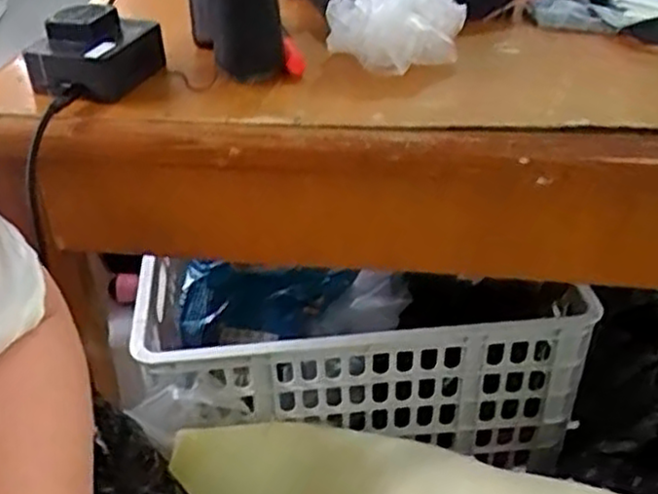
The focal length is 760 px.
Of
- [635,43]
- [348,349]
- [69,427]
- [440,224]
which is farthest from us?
[348,349]

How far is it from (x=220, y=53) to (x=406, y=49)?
0.132m

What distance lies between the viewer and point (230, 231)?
1.754 ft

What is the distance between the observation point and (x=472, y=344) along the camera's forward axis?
0.785m

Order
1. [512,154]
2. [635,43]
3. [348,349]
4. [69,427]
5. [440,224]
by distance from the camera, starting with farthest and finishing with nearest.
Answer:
[348,349], [635,43], [440,224], [512,154], [69,427]

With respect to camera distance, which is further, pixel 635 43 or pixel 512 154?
pixel 635 43

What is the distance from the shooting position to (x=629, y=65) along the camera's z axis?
567 mm

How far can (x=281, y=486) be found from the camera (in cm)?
79.7

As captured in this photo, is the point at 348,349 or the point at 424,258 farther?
the point at 348,349

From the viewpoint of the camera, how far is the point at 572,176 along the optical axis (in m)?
0.465

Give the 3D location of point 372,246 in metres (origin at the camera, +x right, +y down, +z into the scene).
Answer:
(0.030, -0.001, 0.527)

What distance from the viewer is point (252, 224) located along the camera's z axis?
525mm

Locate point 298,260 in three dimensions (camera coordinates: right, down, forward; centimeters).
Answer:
(-2.2, 1.0, 54.1)

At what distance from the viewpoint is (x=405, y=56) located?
53.2 centimetres

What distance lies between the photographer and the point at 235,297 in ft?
2.731

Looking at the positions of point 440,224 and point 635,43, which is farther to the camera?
point 635,43

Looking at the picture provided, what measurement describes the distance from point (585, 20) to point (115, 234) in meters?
0.394

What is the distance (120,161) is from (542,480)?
1.588 ft

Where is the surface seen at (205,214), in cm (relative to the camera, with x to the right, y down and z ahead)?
(-8.7, -2.3, 52.9)

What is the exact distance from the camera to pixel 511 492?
2.377 ft

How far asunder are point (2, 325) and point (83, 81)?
0.871 feet

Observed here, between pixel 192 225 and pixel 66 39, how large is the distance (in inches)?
6.25

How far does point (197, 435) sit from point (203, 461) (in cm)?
2.8
